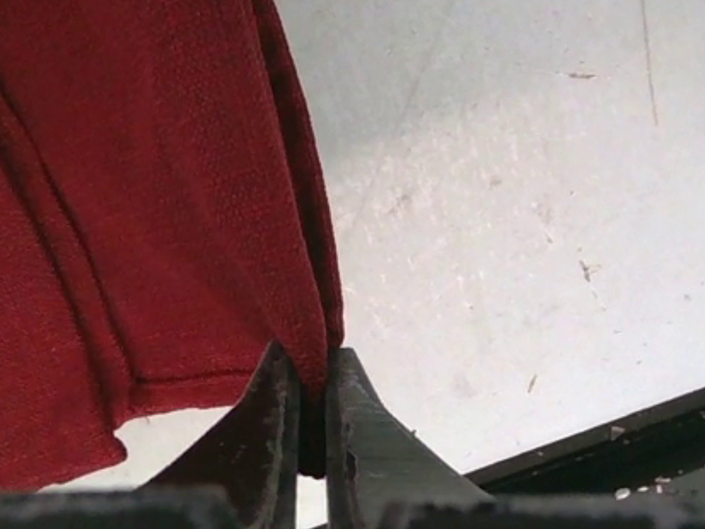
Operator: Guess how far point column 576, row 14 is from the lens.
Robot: Roughly 194 millimeters
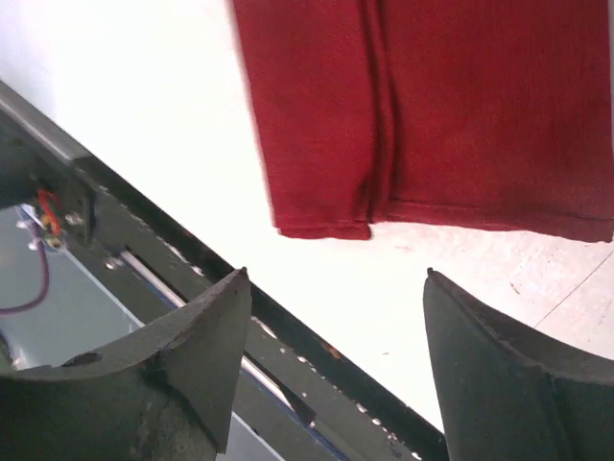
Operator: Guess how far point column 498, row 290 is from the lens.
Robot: Roughly 196 millimeters
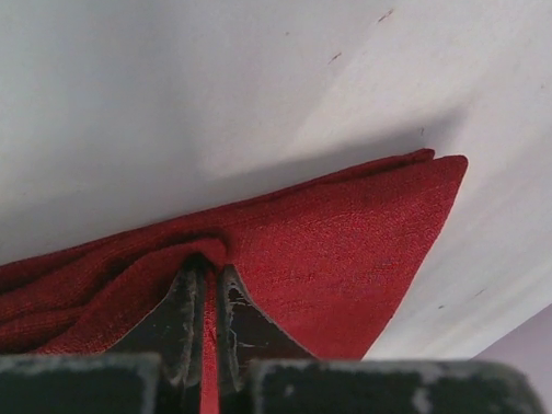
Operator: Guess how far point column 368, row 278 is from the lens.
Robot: Roughly 187 millimeters
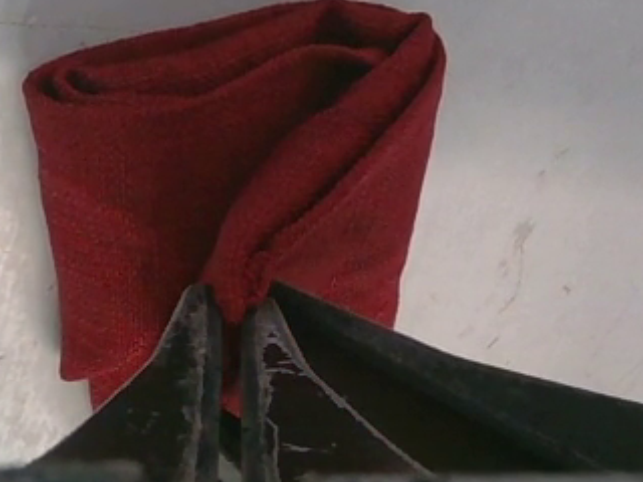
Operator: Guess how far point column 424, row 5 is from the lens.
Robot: Roughly 202 millimeters
